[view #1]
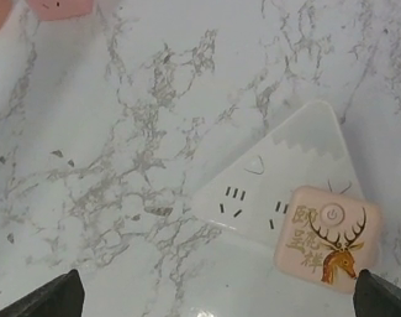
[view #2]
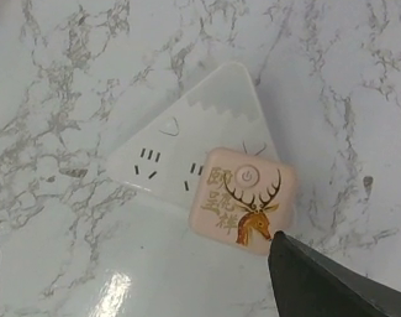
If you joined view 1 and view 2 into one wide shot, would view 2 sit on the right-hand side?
yes
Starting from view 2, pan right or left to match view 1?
left
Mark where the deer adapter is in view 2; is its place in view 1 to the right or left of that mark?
right
